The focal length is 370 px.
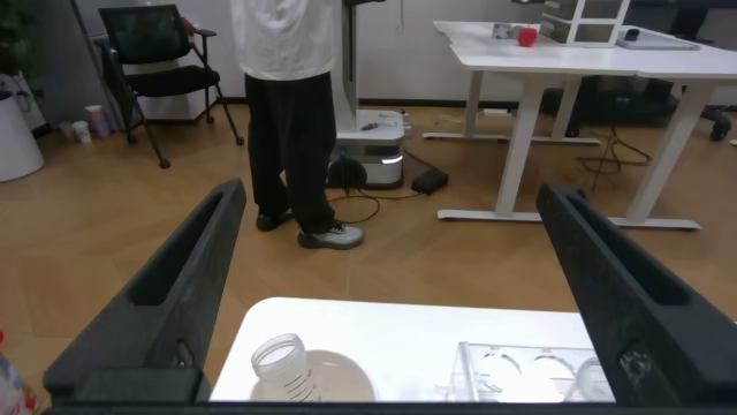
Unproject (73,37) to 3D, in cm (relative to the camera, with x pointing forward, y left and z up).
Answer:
(224.6, 176.7, 102.9)

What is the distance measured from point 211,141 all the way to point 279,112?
149.0cm

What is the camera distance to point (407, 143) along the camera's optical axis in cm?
248.5

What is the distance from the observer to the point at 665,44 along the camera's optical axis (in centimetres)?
159.3

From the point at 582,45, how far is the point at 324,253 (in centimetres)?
141.2

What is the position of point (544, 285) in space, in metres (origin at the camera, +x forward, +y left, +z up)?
(1.393, -0.685, -0.298)

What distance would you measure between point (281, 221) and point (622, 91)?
2765 mm

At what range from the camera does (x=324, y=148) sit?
1.293 meters

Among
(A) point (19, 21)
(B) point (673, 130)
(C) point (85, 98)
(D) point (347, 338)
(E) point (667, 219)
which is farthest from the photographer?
(C) point (85, 98)

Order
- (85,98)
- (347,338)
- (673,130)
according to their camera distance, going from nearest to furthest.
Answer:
(347,338) → (673,130) → (85,98)

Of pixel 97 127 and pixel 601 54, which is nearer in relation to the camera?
pixel 601 54

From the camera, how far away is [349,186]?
1.946 m

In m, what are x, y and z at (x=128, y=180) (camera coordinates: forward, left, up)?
(2.052, 1.301, 0.143)

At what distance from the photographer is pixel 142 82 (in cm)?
211.7

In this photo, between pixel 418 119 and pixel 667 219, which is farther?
pixel 418 119

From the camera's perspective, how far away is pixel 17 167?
2.042 meters

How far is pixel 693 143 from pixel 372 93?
2321mm

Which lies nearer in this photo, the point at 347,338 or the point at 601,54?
the point at 347,338

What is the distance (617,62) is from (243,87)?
2.670m

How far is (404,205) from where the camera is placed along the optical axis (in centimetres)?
184.2

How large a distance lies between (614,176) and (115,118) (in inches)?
127.16

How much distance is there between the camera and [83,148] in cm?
239.9

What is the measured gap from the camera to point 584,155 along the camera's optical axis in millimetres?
2359
